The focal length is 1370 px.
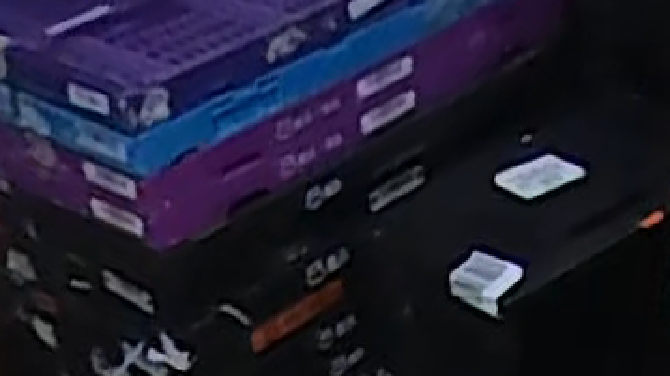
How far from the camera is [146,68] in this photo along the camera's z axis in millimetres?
1161

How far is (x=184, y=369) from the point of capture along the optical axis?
49.80 inches

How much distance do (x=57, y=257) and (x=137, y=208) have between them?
0.179m

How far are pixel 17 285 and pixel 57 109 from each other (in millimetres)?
267

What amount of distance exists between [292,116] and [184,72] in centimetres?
12.9

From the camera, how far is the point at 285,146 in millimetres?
1234

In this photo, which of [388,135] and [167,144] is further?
[388,135]

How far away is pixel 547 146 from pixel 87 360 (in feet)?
1.655

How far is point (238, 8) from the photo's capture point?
1.250m

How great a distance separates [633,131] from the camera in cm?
141.6

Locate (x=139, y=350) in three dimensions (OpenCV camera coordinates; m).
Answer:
(-0.179, 0.149, 1.283)

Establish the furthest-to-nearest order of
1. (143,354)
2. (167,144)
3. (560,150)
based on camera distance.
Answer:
(560,150) > (143,354) > (167,144)

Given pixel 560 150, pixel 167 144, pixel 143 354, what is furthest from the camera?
pixel 560 150

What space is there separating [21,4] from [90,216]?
231mm

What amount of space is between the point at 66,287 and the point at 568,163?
1.666 feet

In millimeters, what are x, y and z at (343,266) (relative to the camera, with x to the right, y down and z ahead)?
(9, 76, 1338)

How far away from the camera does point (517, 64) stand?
4.576 ft

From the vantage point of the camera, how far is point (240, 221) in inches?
48.86

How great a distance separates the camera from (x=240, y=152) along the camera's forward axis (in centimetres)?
120.2

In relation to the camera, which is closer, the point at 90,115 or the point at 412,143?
the point at 90,115

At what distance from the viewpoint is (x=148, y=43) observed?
47.97 inches

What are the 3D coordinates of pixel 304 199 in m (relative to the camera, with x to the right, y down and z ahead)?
(-0.028, 0.010, 1.273)
